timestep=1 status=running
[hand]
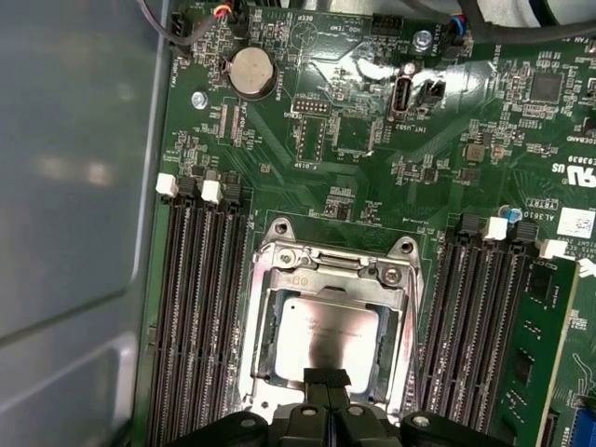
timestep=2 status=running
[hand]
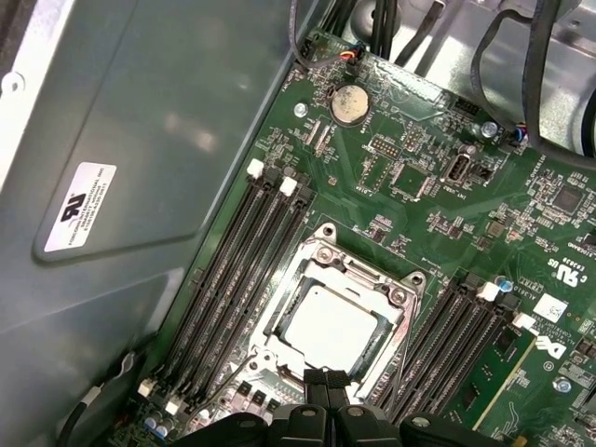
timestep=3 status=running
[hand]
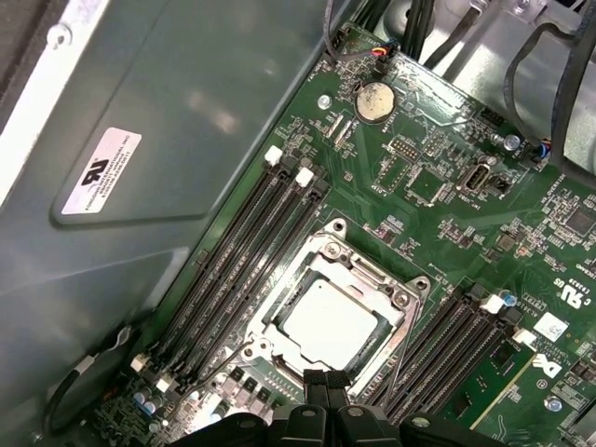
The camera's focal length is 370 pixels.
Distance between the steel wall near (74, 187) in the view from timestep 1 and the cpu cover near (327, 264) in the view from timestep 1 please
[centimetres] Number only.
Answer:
10.1
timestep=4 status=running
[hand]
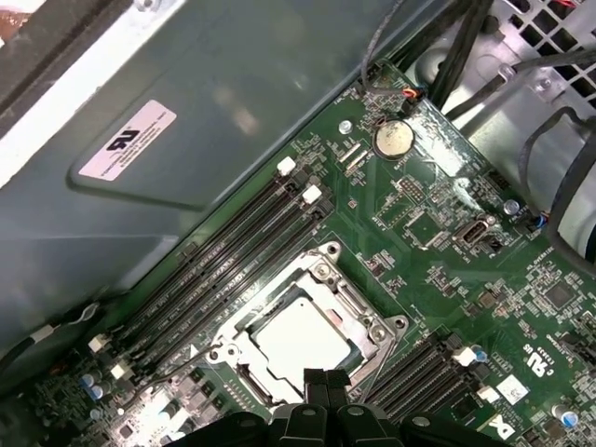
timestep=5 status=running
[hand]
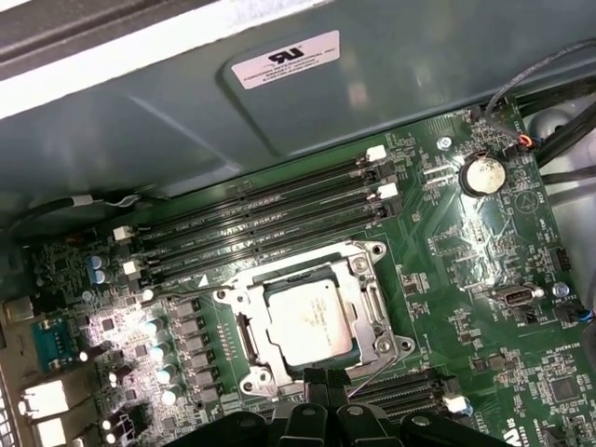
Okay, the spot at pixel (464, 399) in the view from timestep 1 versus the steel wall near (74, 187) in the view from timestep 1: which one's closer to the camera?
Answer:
steel wall near (74, 187) in the view from timestep 1
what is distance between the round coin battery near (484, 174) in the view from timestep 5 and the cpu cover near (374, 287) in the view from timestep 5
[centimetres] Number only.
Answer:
8.5
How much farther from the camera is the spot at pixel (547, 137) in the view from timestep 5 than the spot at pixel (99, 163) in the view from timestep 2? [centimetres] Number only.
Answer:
9.8
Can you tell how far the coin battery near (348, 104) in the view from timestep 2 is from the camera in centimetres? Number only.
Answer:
19.7
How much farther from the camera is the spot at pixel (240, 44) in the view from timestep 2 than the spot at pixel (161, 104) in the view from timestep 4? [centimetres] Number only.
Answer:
4.6
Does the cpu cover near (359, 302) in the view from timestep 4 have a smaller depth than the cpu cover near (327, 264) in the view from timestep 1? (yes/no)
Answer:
No
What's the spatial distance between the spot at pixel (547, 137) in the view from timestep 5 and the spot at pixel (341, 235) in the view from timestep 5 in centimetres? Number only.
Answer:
13.1
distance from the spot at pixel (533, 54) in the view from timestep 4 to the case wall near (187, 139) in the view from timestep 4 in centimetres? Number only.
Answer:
20.0
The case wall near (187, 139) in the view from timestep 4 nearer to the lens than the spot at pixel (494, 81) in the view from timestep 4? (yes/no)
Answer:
Yes
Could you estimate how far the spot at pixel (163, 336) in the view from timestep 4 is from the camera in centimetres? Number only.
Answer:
21.9
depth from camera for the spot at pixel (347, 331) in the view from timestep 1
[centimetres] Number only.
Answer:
16.0
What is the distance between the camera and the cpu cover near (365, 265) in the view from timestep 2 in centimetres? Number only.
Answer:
20.4
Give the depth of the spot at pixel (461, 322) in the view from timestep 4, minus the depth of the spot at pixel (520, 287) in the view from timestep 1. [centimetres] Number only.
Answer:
5.1
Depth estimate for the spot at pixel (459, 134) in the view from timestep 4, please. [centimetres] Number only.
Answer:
20.3
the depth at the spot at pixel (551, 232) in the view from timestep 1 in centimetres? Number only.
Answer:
15.3
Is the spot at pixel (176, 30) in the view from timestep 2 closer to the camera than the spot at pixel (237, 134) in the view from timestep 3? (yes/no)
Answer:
Yes
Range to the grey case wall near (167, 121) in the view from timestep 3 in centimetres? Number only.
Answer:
12.5
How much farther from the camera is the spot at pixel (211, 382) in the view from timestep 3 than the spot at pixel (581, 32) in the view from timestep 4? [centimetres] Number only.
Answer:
5.4
